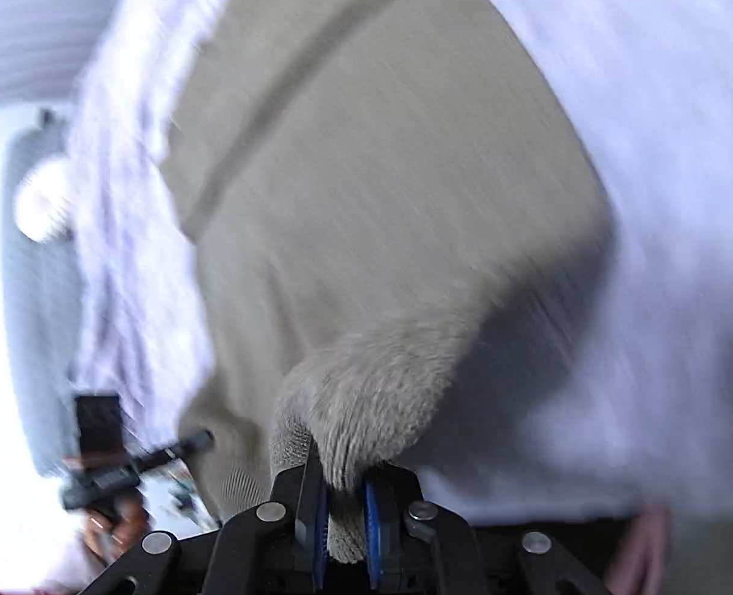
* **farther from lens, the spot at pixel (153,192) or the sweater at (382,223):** The spot at pixel (153,192).
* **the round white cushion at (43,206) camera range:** 1.013 metres.
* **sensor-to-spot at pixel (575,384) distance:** 0.123 metres.
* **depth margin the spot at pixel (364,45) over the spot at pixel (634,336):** 0.073 metres.
